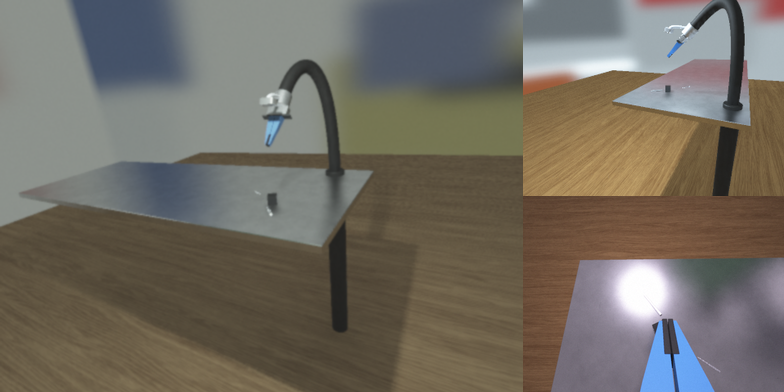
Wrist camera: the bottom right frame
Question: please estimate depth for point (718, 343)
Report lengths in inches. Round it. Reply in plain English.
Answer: From the lens, point (718, 343) is about 13 in away.

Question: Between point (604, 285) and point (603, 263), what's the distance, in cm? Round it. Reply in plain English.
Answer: The 3D distance between point (604, 285) and point (603, 263) comes to 9 cm.

